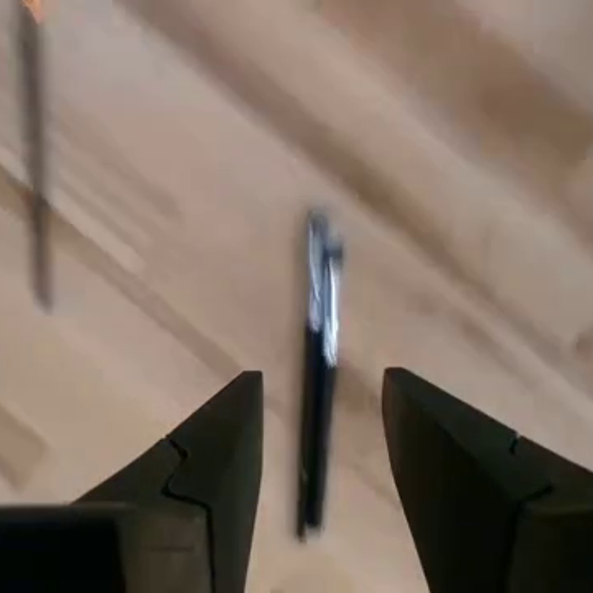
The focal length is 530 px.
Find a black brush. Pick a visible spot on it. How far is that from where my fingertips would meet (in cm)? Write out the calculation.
Where the fingertips would meet: at (331, 386), depth: about 10.9 cm
Black brush: at (315, 354), depth: about 23.6 cm
Ahead = object depth - fingertip depth = 23.6 - 10.9 = 12.7 cm
Right of the fingertips: about 0.5 cm
Down from the fingertips: about 0.8 cm
Straight-line distance = sqrt(ahead^2 + right^2 + down^2) = sqrt(12.7^2 + 0.5^2 + 0.8^2) = 12.7 cm
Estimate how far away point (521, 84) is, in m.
0.214
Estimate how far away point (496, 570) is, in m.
0.062
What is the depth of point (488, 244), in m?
0.223
